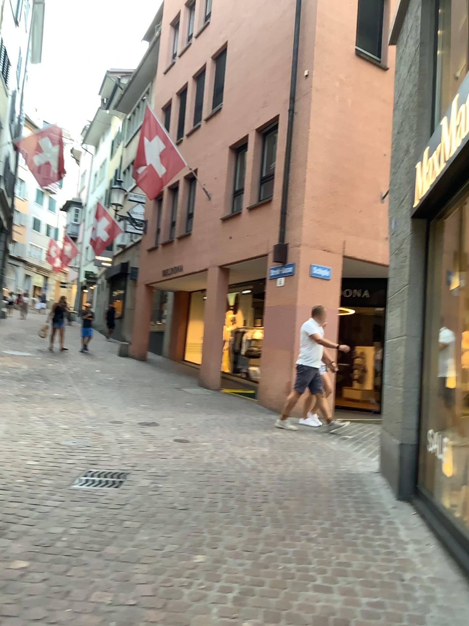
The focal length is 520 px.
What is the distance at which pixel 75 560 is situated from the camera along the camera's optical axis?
2.78m

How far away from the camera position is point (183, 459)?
4.87 m

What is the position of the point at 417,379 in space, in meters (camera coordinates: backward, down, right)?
(-4.42, 0.62, 1.56)

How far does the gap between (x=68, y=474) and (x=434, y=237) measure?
3.66 metres

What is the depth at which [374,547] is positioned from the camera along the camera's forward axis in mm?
3162

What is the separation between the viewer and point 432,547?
319 centimetres

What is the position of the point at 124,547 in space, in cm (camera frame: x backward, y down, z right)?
(-295, 137, -62)

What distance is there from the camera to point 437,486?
397 cm

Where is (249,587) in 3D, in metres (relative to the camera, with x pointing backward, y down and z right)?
(-2.60, 1.40, 0.08)

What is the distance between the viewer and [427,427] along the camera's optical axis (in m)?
4.32

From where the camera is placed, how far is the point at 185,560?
2848 mm

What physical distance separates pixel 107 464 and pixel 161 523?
137cm

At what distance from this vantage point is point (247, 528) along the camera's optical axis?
3.36 meters

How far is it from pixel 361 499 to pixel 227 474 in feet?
3.74

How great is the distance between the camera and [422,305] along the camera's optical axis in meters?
4.43
